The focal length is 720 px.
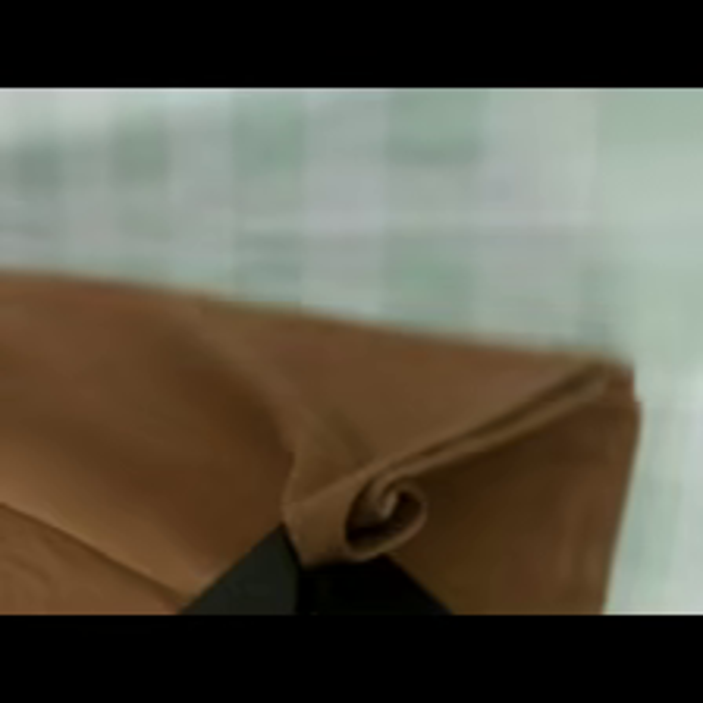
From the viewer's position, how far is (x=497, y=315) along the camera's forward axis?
0.273 metres

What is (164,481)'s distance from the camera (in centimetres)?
33.2

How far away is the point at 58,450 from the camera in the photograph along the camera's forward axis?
35.2cm

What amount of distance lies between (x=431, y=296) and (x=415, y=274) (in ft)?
0.036

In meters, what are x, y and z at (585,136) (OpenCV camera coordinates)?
(0.097, -0.088, 0.250)

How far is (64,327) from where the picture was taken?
370mm

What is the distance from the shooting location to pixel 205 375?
0.332 meters

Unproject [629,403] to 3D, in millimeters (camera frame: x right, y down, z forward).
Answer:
(117, 5, 259)

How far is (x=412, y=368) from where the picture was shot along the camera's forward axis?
295 mm

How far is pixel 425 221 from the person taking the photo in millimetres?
284

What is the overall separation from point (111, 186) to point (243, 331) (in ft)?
0.376

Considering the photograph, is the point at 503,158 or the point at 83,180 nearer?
the point at 503,158

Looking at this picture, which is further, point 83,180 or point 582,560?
point 83,180

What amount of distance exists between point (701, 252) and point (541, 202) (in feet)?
0.181

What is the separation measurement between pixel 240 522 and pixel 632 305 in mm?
180

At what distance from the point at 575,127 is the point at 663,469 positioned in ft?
0.407

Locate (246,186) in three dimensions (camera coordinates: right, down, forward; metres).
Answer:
(-0.027, -0.093, 0.328)

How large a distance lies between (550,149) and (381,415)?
0.118 meters

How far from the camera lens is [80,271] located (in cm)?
39.7

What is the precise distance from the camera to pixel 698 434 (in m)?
0.246
